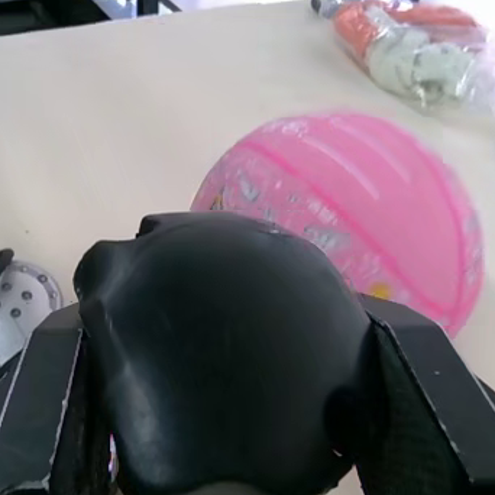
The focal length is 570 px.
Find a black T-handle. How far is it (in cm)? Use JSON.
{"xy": [217, 366], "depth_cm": 6.9}
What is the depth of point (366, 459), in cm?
8.1
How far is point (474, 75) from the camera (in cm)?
60.0
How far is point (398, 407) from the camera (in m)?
0.071
